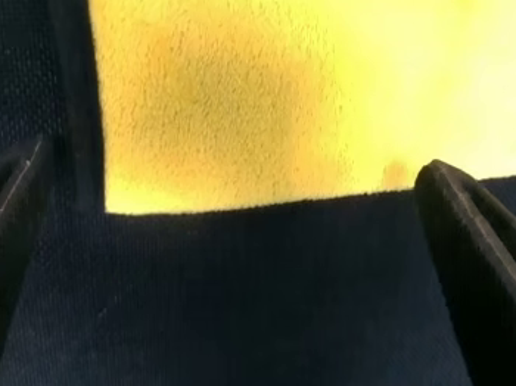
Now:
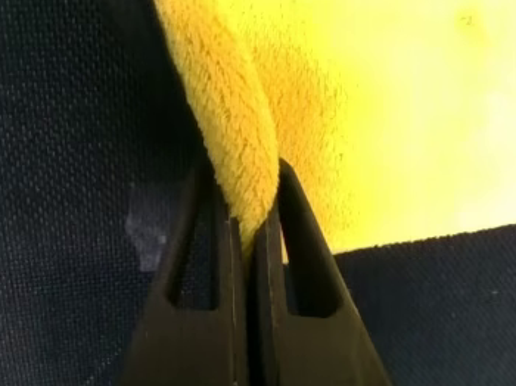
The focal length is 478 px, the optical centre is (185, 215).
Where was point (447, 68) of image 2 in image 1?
[435, 30]
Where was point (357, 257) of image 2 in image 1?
[350, 206]
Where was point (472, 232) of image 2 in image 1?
hidden
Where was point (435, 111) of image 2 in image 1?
[424, 70]
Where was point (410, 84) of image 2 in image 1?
[401, 44]
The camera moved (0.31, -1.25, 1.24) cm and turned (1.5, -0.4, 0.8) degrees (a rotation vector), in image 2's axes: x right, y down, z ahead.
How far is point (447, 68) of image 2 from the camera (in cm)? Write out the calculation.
In image 1: (435, 30)
Lens distortion: small
Without the rotation = (435, 30) rotated by (-1.5, 0.4, -0.8) degrees = (434, 40)
Shift in y = 40 - 68 = -28 px
Pixels from centre = 40 - 215 = -175 px
Depth = (focal length · move down - pixels from centre · move ahead) / shift = (478 · (-1.25) - (-175) · 1.24) / (-28) = (-597.5 - (-217)) / (-28) = -380.5 / (-28) = 13.6 cm
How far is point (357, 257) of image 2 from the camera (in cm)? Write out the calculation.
In image 1: (350, 206)
Lens distortion: small
Without the rotation = (350, 206) rotated by (-1.5, 0.4, -0.8) degrees = (354, 216)
Shift in y = 216 - 257 = -41 px
Pixels from centre = 216 - 215 = 1 px
Depth = (focal length · move down - pixels from centre · move ahead) / shift = (478 · (-1.25) - 1 · 1.24) / (-41) = (-597.5 - 1.24) / (-41) = -598.74 / (-41) = 14.6 cm
